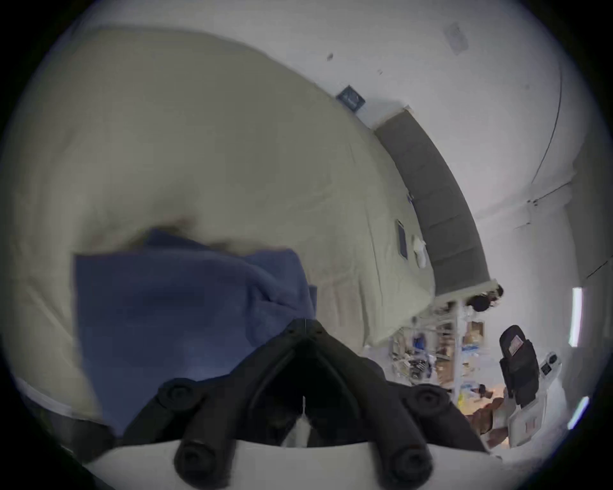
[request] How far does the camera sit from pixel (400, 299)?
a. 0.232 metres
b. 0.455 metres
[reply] b. 0.455 metres
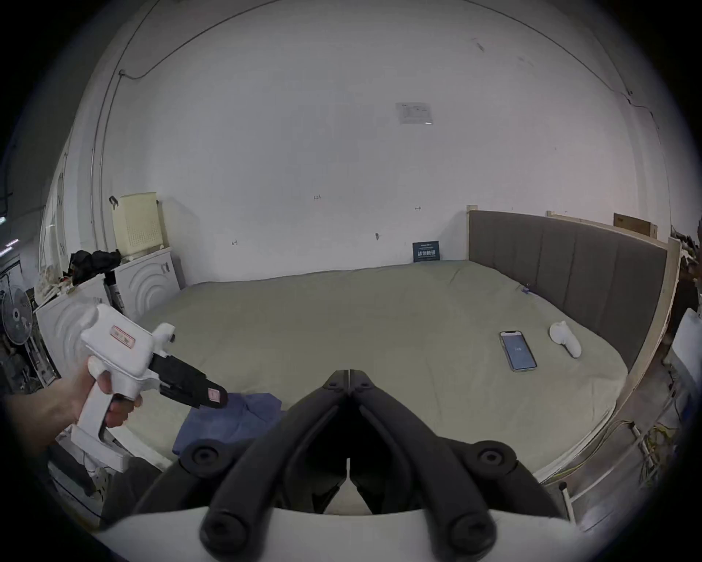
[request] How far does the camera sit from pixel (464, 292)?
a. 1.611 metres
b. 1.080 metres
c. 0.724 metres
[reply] c. 0.724 metres
